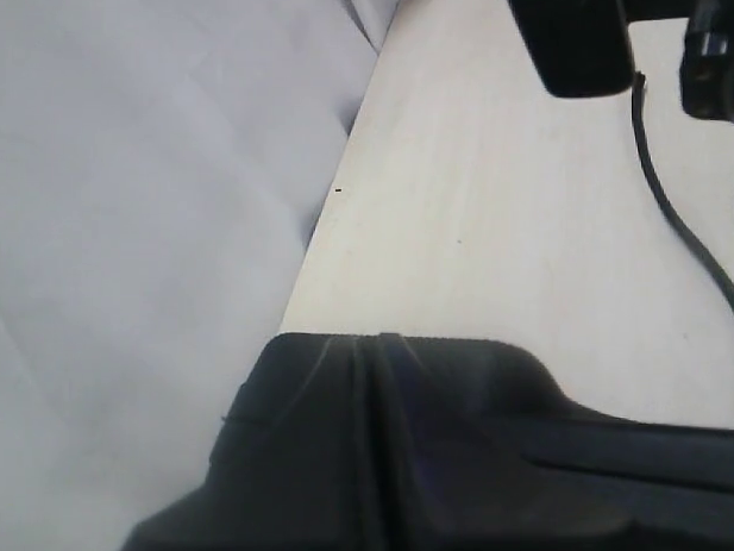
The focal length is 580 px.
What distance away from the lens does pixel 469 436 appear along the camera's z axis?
7.9cm

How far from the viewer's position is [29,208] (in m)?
0.327

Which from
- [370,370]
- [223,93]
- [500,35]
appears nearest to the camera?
[370,370]

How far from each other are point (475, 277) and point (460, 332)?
0.043 metres

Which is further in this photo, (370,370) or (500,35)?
(500,35)

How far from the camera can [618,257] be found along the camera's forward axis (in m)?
0.363

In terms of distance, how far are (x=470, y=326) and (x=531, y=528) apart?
33.9 cm

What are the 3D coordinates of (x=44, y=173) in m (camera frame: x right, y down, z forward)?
(-0.184, -0.059, 0.335)

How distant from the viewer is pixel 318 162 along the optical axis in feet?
1.793

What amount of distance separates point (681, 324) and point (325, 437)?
0.298 m

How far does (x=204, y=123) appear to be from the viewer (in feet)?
1.426

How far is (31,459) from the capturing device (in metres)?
0.329

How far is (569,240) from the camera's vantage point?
38.9 centimetres

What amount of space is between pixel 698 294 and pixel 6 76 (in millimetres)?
396

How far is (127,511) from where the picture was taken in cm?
37.8

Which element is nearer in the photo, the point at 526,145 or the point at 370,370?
the point at 370,370

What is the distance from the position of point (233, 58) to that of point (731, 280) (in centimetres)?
37.7

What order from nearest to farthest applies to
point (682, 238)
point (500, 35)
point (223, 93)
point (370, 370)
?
point (370, 370) → point (682, 238) → point (223, 93) → point (500, 35)

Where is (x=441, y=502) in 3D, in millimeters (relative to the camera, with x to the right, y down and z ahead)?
(8, 23, 61)

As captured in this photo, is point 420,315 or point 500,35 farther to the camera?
point 500,35

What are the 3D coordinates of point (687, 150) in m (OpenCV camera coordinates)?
(0.209, -0.082, 0.383)

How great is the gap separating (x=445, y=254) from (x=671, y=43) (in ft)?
0.779

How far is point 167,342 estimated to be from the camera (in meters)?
0.406
